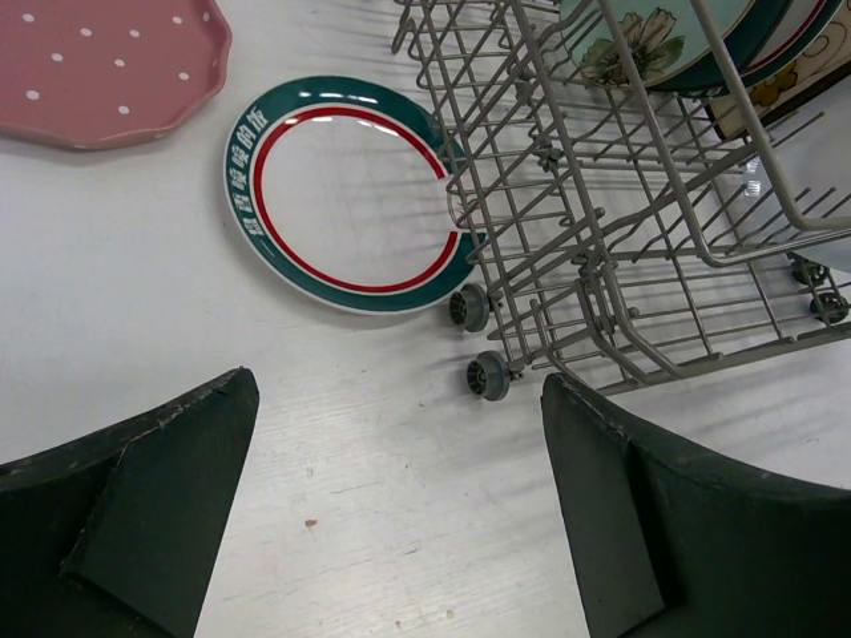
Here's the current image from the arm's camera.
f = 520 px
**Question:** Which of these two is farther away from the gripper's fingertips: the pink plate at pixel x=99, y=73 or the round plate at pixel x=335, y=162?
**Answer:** pink plate

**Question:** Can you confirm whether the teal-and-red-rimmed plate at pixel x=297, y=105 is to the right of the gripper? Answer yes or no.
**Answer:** No.

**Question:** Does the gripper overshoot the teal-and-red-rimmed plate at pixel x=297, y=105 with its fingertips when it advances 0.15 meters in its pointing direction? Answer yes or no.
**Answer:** No.

